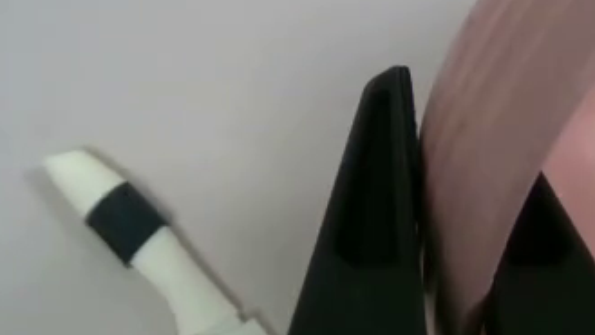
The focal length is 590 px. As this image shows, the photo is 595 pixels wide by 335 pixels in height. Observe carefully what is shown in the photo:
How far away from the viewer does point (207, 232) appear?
0.920 feet

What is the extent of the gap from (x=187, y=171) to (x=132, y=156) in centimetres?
2.6

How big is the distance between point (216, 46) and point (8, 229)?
0.415ft

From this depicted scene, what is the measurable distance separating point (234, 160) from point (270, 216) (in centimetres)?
3.3

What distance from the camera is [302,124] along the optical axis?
0.985ft

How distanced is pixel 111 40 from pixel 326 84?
111 mm

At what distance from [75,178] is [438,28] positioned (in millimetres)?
200

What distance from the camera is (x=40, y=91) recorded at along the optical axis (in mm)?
302

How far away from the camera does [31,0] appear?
319mm

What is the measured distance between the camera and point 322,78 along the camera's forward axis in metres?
0.309

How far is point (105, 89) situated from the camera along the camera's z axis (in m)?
0.304

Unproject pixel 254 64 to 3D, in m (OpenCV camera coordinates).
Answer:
(-0.021, -0.054, 0.311)

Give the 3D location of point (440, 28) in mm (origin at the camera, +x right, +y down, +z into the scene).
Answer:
(81, -79, 322)

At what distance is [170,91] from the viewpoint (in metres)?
0.304

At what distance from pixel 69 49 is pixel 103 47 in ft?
0.053

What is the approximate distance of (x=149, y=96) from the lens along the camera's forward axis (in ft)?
0.994

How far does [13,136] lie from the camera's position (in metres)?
0.294

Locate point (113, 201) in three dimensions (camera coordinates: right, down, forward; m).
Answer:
(-0.078, 0.014, 0.271)
